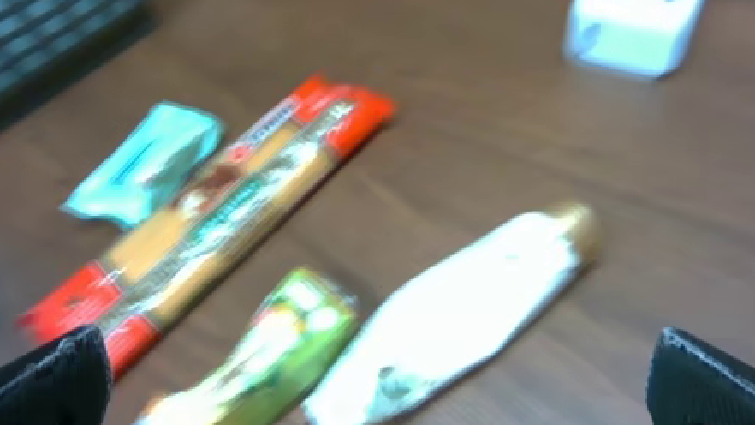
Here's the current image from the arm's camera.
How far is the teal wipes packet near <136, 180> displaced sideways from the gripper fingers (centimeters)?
About 19.9 cm to the left, I think.

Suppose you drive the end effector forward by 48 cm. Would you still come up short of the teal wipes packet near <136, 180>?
No

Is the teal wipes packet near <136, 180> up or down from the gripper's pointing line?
Shift down.

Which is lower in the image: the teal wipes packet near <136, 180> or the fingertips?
The fingertips are lower in the image.

